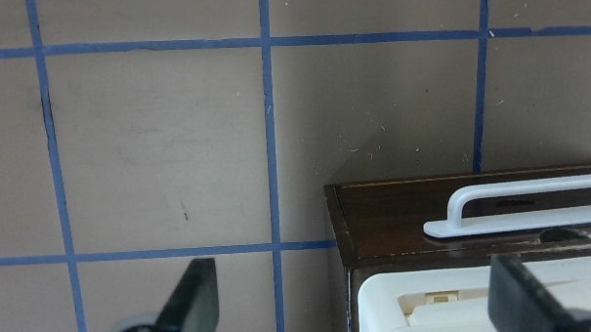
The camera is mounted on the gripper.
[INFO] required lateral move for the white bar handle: right
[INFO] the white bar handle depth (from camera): 36 centimeters
